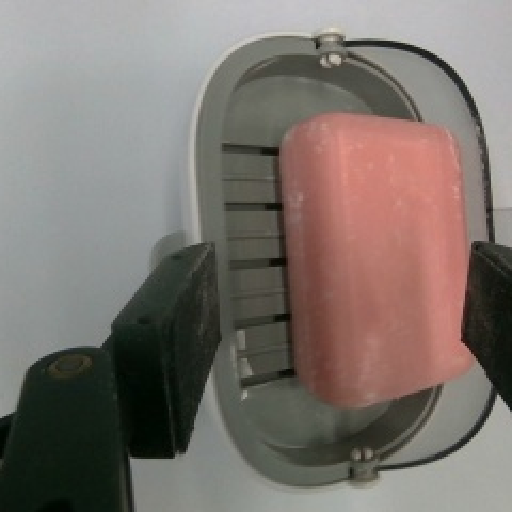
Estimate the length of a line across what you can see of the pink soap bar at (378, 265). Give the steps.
True size: about 7.1 cm
Opposite edges: (368, 115), (388, 398)
Size in pixels = sqrt((388 - 368)^2 + (398 - 115)^2) = 284 px
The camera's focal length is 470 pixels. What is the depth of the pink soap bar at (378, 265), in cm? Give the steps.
Depth = focal length * true size / size in pixels = 470 * 7.1 / 284 = 11.8 cm
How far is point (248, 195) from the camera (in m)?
0.124
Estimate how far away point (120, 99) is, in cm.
17.7
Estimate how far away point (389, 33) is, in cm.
18.9
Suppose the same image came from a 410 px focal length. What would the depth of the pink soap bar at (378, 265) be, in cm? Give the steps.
Depth = focal length * true size / size in pixels = 410 * 7.1 / 284 = 10.2 cm
